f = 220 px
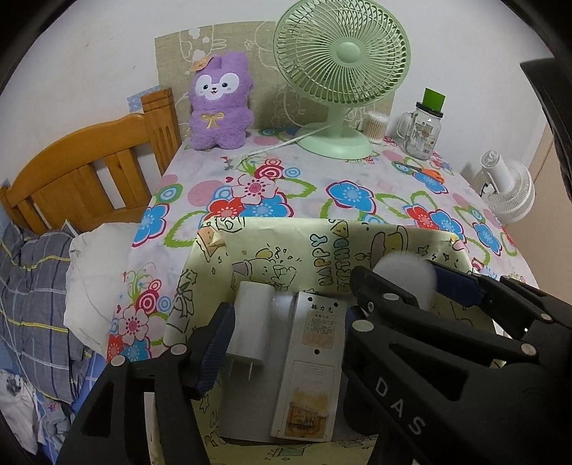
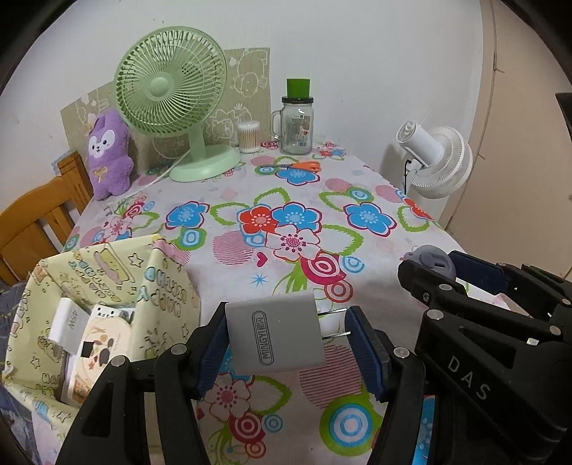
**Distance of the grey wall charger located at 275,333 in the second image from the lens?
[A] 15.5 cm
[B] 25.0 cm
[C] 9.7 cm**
C

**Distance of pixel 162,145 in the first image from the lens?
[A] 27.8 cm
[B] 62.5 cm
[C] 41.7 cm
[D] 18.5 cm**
C

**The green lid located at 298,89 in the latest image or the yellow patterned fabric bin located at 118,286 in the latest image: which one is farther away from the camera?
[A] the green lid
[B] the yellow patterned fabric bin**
A

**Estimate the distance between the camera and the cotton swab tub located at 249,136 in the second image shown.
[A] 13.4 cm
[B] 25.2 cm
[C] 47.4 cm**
C

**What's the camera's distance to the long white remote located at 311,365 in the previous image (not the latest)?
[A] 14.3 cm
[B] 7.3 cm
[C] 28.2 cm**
A

